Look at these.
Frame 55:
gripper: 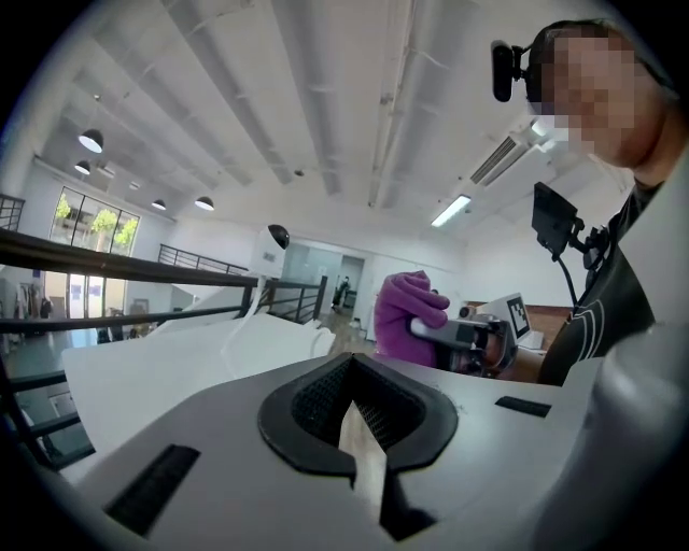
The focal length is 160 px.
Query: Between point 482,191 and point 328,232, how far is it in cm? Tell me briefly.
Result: My estimate is 406 centimeters.
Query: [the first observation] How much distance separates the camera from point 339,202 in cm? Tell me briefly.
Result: I'd estimate 484 centimeters.
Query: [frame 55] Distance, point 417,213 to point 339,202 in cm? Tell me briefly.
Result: About 241 centimeters, straight-line.
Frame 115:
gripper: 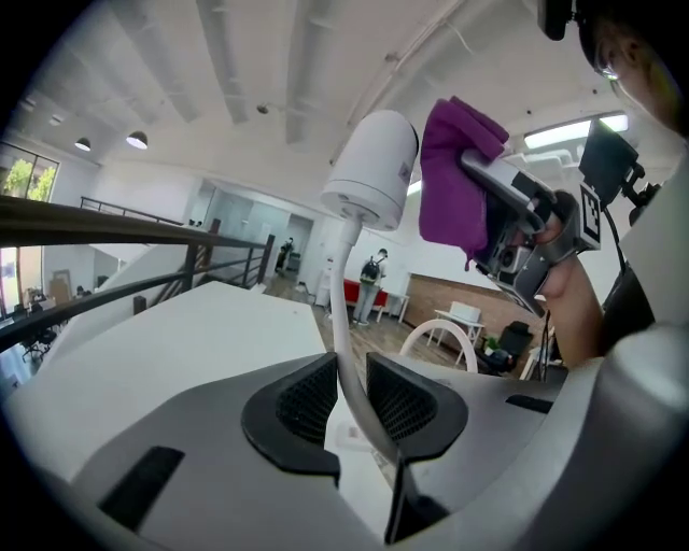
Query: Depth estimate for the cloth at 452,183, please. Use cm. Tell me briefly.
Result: 14 centimeters or so.
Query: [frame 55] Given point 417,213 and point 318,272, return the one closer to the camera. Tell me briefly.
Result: Point 417,213 is nearer.
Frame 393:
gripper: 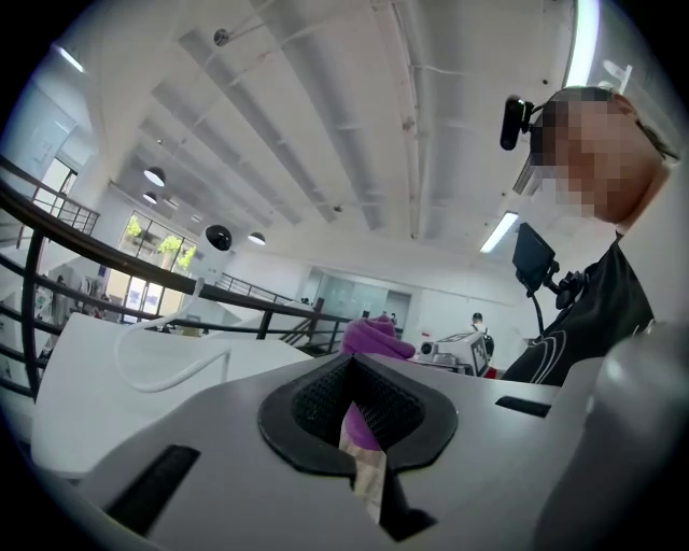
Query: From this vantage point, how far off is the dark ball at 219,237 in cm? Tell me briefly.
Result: Approximately 29 centimeters.
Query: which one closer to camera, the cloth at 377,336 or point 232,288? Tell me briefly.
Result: the cloth at 377,336
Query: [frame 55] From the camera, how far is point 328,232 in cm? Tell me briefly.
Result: That's 482 centimeters.
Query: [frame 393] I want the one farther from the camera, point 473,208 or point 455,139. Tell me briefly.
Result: Point 473,208.
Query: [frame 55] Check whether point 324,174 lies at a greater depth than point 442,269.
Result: nope
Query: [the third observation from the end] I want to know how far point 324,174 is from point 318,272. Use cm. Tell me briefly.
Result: 371 centimeters
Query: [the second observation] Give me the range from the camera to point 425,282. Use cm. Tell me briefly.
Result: The camera is 435 centimeters from point 425,282.
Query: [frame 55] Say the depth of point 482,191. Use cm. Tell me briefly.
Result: About 255 centimeters from the camera.
